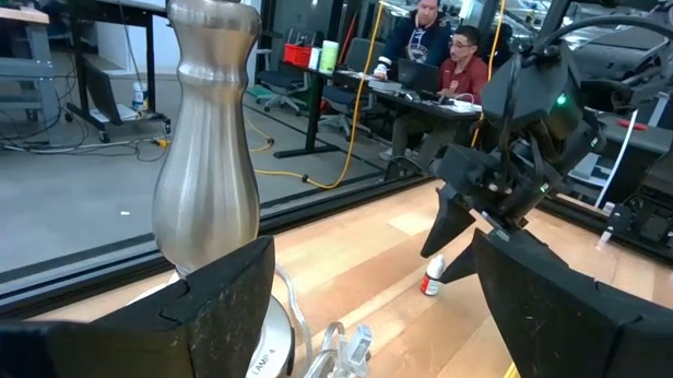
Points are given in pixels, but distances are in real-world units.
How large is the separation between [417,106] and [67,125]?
268.5 centimetres

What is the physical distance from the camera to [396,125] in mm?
2351

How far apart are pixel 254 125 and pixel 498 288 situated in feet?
11.689

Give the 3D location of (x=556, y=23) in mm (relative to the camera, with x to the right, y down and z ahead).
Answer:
(610, -458, 961)

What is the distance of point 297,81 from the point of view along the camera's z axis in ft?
12.655

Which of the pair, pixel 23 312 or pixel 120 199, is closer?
pixel 23 312

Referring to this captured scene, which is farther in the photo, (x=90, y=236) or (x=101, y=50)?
(x=101, y=50)

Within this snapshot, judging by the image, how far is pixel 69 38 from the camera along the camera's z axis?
2.667 meters

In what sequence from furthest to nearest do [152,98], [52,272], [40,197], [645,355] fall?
[152,98], [40,197], [52,272], [645,355]

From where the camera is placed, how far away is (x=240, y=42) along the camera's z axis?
15.3 centimetres

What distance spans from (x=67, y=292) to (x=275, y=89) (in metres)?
4.023

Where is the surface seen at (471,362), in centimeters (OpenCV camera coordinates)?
(12.0, 15.4, 30.7)

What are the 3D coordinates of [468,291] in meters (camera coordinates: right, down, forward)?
(0.152, 0.118, 0.402)

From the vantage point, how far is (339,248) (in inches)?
17.07

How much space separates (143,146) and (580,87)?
293.3 centimetres

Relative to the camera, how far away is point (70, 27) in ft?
8.009

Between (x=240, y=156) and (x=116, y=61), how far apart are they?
3895mm

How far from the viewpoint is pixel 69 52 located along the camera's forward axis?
108.12 inches

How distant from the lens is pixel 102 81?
8.304 feet

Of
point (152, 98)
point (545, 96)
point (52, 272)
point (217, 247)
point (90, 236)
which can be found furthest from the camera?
point (152, 98)

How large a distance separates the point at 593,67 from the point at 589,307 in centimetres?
33.8

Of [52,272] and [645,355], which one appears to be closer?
[645,355]

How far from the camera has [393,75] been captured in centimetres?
238.1
